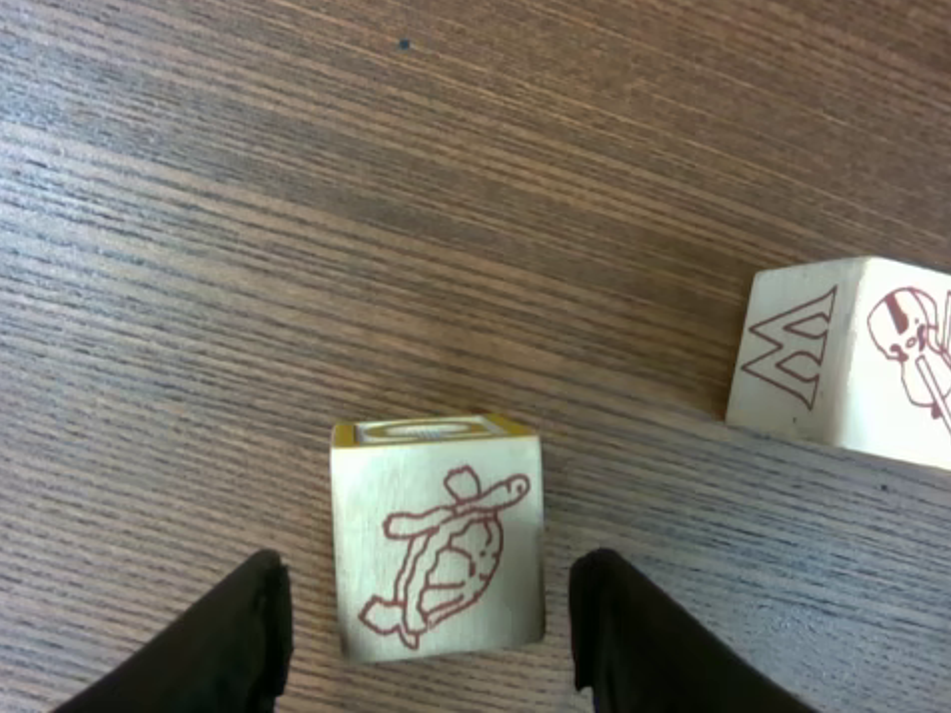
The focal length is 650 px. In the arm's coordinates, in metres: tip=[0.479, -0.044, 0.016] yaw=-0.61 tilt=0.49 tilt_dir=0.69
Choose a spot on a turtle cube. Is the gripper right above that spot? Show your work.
Turtle cube: pixel (438, 536)
Where the gripper would land: (436, 584)
Gap right in the picture ≈ 0.000 m
Gap up in the picture ≈ 0.009 m
Picture right, in the arm's axes = (cos(yaw), sin(yaw)) = (cos(-0.61), sin(-0.61)) = (0.820, -0.573)
Picture up, in the arm's axes = (-sin(yaw), cos(yaw)) = (0.573, 0.820)
Move = gap right × picture right + gap up × picture up = 0.000 × (0.820, -0.573) + 0.009 × (0.573, 0.820) = (0.005, 0.007) m
New position = tip + move = (0.479, -0.044) + (0.005, 0.007) = (0.484, -0.037) m
Distance to move = √(0.005² + 0.007²) = 0.009 m
Lined up (within 0.02 m)? 0.009 < 0.02, so yes
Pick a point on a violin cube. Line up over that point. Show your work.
Violin cube: pixel (874, 368)
Where the gripper would land: (436, 584)
Gap right in the picture ≈ 0.068 m
Gap up in the picture ≈ 0.033 m
Picture right, in the arm's axes = (cos(yaw), sin(yaw)) = (cos(-0.61), sin(-0.61)) = (0.820, -0.573)
Picture up, in the arm's axes = (-sin(yaw), cos(yaw)) = (0.573, 0.820)
Move = gap right × picture right + gap up × picture up = 0.068 × (0.820, -0.573) + 0.033 × (0.573, 0.820) = (0.075, -0.012) m
New position = tip + move = (0.479, -0.044) + (0.075, -0.012) = (0.554, -0.056) m
Distance to move = √(0.075² + (-0.012)²) = 0.076 m
Lined up before the move (within 0.02 m)? 0.076 ≥ 0.02, so no
